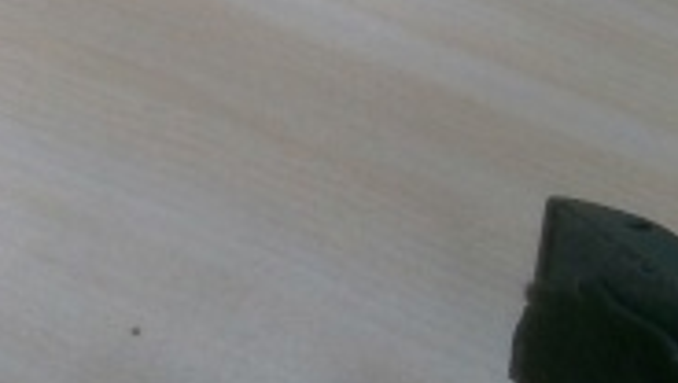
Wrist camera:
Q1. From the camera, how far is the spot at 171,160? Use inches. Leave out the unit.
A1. 5.7

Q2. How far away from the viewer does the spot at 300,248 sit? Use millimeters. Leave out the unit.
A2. 143

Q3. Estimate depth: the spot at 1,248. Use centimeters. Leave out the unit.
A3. 13.0

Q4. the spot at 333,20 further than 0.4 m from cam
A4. nope

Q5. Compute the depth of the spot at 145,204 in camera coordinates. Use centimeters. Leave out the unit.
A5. 14.0

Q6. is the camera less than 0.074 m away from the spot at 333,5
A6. nope

